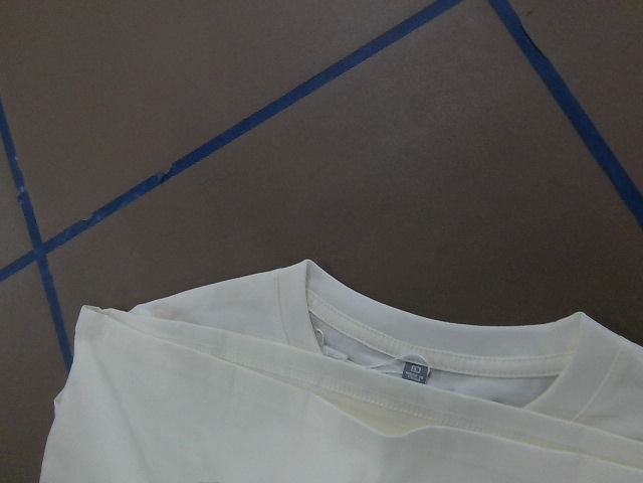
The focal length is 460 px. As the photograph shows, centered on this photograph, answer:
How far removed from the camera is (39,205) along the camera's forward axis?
0.39 m

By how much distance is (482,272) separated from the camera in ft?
0.92

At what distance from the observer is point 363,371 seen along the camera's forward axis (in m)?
0.28

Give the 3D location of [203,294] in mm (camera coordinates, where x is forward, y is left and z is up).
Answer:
(330, 85, -39)

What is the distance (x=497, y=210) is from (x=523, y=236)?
22 millimetres

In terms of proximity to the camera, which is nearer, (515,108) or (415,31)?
(515,108)

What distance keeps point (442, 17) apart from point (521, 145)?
106 millimetres

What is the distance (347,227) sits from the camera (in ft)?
1.02

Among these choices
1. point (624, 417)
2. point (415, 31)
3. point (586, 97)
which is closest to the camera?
point (624, 417)

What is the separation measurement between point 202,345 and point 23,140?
0.26m

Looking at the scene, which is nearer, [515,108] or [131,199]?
[515,108]

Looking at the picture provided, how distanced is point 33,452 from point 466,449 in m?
0.32

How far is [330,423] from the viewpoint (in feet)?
0.94

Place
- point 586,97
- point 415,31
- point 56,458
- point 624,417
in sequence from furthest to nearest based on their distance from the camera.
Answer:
point 56,458 > point 415,31 > point 586,97 > point 624,417

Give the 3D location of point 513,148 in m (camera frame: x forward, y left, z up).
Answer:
(0.288, -0.118, 0.057)

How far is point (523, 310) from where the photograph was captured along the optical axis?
27.1 centimetres

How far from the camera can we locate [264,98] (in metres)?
0.35

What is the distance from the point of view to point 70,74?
40.8 cm

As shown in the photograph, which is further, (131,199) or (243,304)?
(131,199)

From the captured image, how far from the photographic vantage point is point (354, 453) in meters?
0.28

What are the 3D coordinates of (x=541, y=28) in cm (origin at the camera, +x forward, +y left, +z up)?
(29.6, -13.9, 13.5)

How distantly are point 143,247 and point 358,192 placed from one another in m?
0.17

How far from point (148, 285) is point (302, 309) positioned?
12.2 cm
